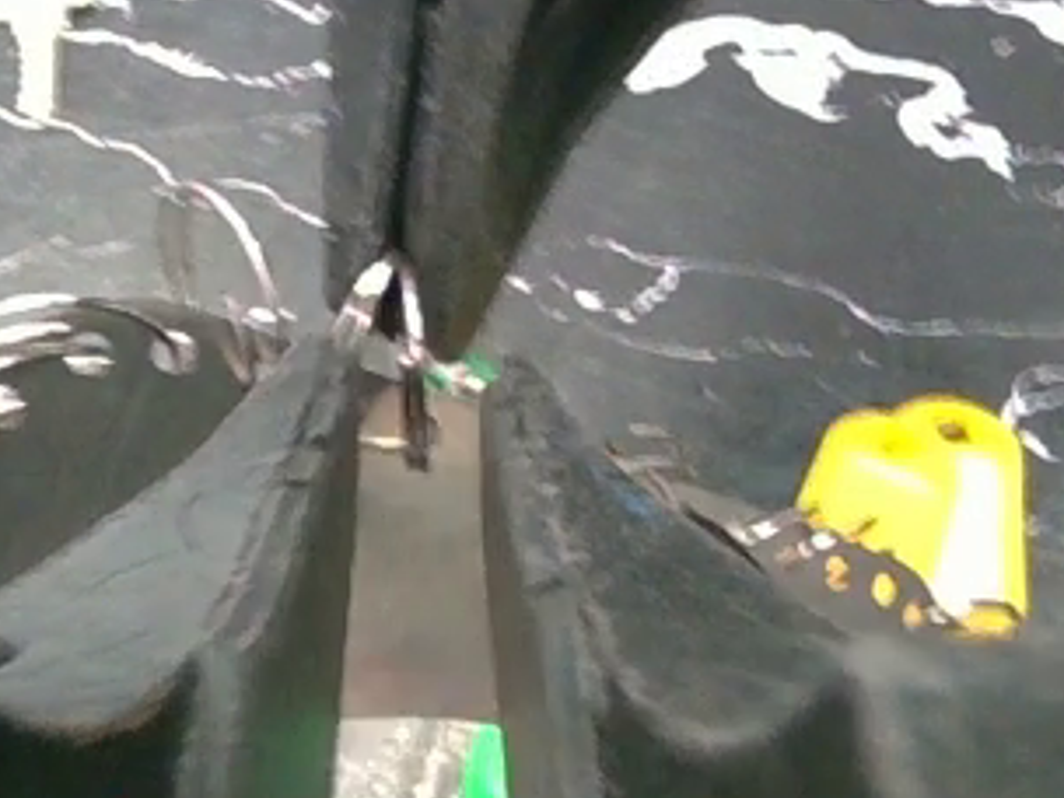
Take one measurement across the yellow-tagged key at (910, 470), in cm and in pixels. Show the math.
True span ≈ 3.5 cm
Edges: (842, 421), (1026, 555)
Apparent span = sqrt((1026 - 842)^2 + (555 - 421)^2) = 228 px
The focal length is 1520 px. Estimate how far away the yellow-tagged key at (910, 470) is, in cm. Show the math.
Depth = focal length * true span / apparent span = 1520 * 3.5 / 228 = 23.3 cm
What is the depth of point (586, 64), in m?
0.159
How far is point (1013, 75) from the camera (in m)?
0.306
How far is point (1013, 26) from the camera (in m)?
0.315
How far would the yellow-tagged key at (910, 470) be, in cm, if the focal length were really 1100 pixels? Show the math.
Depth = focal length * true span / apparent span = 1100 * 3.5 / 228 = 16.9 cm
